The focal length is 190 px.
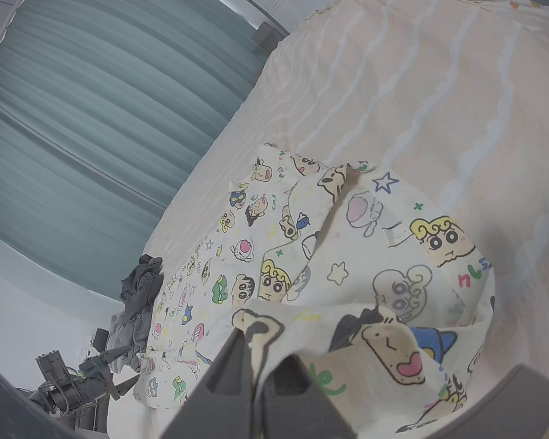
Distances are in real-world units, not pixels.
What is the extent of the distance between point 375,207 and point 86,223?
2.232 m

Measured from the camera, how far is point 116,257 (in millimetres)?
1634

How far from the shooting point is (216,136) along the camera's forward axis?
1464 millimetres

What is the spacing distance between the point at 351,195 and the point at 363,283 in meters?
0.089

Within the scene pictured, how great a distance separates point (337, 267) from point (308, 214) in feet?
0.203

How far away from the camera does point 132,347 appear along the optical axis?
1.320 feet

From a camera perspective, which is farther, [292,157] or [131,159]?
[131,159]

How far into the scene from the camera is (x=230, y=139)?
0.794 m

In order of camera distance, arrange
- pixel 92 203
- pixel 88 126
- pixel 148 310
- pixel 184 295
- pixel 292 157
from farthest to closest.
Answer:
pixel 92 203 → pixel 88 126 → pixel 148 310 → pixel 184 295 → pixel 292 157

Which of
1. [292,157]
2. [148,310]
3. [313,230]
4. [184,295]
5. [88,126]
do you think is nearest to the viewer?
[313,230]

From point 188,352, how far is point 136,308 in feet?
1.274

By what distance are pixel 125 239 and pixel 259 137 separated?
1884 millimetres

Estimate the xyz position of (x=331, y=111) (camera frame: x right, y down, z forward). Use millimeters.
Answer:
(101, -182, 295)

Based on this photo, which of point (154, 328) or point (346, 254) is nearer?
point (346, 254)

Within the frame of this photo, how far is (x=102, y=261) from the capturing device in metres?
1.581

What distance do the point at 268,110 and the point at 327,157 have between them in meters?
0.386

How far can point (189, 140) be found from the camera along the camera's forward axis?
4.591 ft

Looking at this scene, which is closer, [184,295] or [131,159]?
[184,295]

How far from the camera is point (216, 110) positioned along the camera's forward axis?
136.3 cm

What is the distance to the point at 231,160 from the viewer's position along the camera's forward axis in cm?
60.0

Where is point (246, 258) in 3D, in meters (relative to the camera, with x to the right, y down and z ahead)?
(-0.042, 0.059, 0.281)

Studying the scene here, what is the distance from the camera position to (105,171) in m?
1.215

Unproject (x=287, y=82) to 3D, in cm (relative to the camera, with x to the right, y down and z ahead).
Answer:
(4.7, -40.4, 49.3)
